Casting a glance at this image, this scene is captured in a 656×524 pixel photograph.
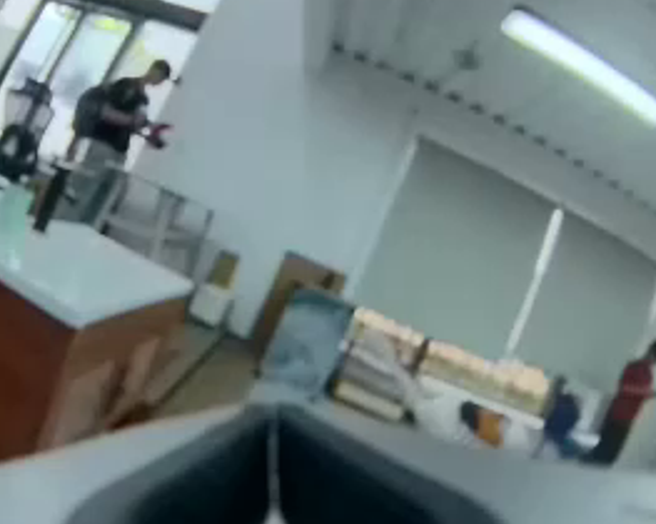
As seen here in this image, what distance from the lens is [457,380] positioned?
3.680 m

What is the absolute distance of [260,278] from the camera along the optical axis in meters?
3.350

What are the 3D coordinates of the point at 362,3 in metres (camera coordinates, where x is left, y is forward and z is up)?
(-0.318, 2.473, 1.933)

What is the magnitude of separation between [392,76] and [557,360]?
341.2 centimetres

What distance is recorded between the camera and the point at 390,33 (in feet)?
8.977

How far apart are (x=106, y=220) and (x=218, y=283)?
1399mm

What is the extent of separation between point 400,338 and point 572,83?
258.8cm

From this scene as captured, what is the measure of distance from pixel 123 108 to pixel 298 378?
2.275 m

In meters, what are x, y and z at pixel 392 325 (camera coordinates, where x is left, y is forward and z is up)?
(-0.614, 3.574, -0.601)

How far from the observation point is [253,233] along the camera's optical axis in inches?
131.20

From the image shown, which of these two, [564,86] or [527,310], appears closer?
[564,86]

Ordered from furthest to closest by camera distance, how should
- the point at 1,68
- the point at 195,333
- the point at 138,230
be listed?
the point at 1,68 → the point at 195,333 → the point at 138,230

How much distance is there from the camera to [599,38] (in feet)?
6.187

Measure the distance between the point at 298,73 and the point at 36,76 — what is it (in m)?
3.202

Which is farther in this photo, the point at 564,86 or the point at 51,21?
the point at 51,21

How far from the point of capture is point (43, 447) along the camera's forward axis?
497 millimetres

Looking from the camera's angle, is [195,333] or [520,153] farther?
[520,153]

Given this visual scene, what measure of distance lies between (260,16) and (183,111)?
126.3 centimetres

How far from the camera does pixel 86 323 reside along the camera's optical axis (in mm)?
490

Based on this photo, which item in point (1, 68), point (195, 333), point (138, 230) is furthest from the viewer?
point (1, 68)

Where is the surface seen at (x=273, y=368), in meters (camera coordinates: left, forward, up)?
(0.391, 2.731, -0.789)

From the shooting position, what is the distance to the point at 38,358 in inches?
18.60

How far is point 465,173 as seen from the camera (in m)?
3.593
